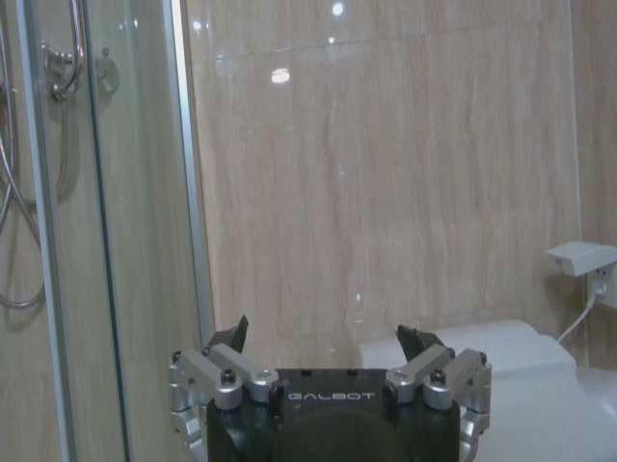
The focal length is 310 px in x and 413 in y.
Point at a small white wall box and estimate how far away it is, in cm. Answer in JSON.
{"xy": [576, 259], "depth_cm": 74.9}
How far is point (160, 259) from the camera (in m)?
0.67
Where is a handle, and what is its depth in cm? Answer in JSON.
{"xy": [61, 90], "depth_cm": 42.5}
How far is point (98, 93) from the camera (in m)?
0.50
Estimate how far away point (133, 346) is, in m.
0.53
